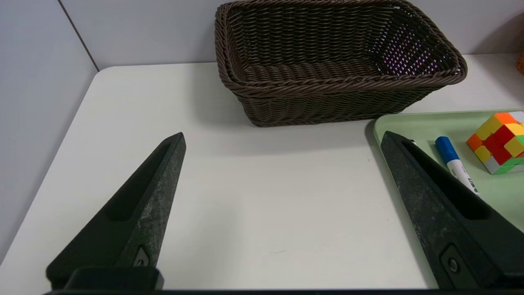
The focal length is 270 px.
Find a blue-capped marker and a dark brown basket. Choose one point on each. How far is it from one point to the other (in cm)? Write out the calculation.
Blue-capped marker: at (444, 146), depth: about 33.9 cm
Dark brown basket: at (326, 60), depth: about 45.8 cm
Gap across the image: about 19.3 cm
Depth gap = 45.8 - 33.9 = 11.9 cm
Total distance = sqrt(gap across the image^2 + depth gap^2) = sqrt(19.3^2 + 11.9^2) = 22.7 cm
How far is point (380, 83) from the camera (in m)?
0.29
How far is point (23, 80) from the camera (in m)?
0.31
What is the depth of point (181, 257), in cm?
27.0
